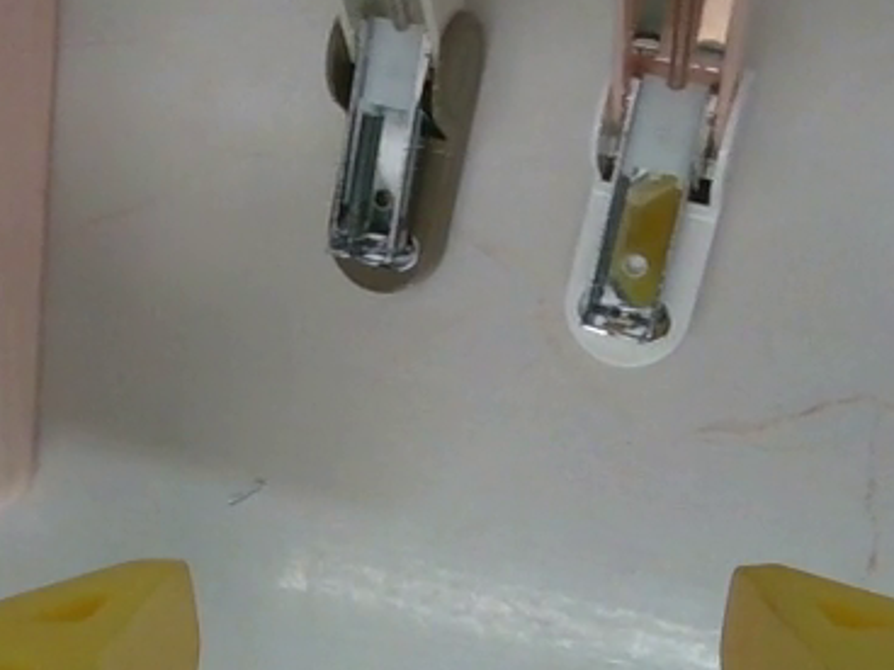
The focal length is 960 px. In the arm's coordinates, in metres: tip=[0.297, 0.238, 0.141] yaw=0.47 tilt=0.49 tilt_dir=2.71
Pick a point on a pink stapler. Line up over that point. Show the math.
Pink stapler: at (671, 86)
Going straight down, the gripper lands at: (637, 373)
Error right in the picture ≈ 0.008 m
Error up in the picture ≈ 0.061 m
Picture right, in the arm's axes = (cos(yaw), sin(yaw)) = (cos(0.47), sin(0.47)) = (0.892, 0.453)
Picture up, in the arm's axes = (-sin(yaw), cos(yaw)) = (-0.453, 0.892)
Move = error right × picture right + error up × picture up = 0.008 × (0.892, 0.453) + 0.061 × (-0.453, 0.892) = (-0.020, 0.058) m
Goal = tip + move = (0.297, 0.238) + (-0.020, 0.058) = (0.277, 0.296) m
Distance to move = √((-0.020)² + 0.058²) = 0.061 m
Lined up already (within 0.02 m)? 0.061 ≥ 0.02, so no
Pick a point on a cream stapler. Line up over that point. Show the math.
Cream stapler: at (382, 25)
Going straight down, the gripper lands at: (637, 373)
Error right in the picture ≈ -0.049 m
Error up in the picture ≈ 0.074 m
Picture right, in the arm's axes = (cos(yaw), sin(yaw)) = (cos(0.47), sin(0.47)) = (0.892, 0.453)
Picture up, in the arm's axes = (-sin(yaw), cos(yaw)) = (-0.453, 0.892)
Move = error right × picture right + error up × picture up = -0.049 × (0.892, 0.453) + 0.074 × (-0.453, 0.892) = (-0.077, 0.044) m
Goal = tip + move = (0.297, 0.238) + (-0.077, 0.044) = (0.220, 0.282) m
Distance to move = √((-0.077)² + 0.044²) = 0.089 m
Lined up already (within 0.02 m)? 0.089 ≥ 0.02, so no
